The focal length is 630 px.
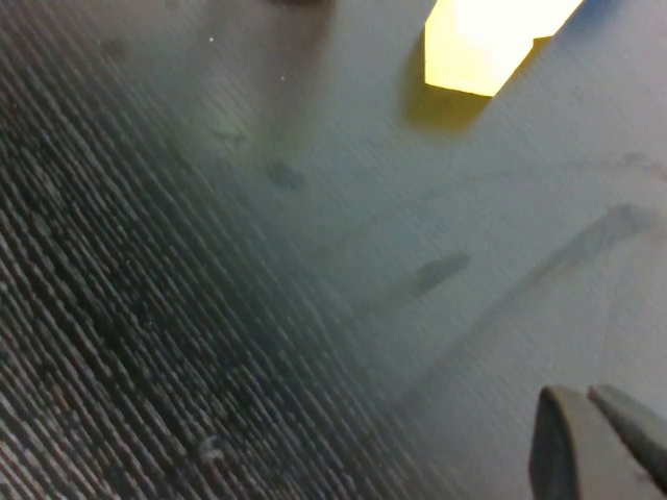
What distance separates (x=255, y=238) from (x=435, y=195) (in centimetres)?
8.5

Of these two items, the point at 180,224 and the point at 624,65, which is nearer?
the point at 180,224

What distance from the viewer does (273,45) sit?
286mm

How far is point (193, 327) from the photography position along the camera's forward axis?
231 mm

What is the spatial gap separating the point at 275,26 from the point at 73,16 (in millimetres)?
86

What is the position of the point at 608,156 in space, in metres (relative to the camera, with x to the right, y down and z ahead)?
(0.140, -0.050, 0.314)

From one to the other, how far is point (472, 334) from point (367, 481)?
74mm

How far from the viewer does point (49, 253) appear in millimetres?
228

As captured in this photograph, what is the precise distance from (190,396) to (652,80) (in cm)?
28.9

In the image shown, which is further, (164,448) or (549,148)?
(549,148)

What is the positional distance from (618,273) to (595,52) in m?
0.12

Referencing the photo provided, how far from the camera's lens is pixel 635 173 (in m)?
0.32

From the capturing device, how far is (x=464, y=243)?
0.908 ft

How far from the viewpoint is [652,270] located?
29.8 centimetres

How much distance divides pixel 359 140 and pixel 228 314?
0.10 metres

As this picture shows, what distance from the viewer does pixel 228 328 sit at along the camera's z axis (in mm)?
234

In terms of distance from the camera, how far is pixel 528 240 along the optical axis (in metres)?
0.29

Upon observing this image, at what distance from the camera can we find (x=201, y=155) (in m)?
0.26

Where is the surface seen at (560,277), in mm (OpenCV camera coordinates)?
(105, 9, 284)

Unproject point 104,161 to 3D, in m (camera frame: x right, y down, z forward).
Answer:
(-0.085, -0.037, 0.245)
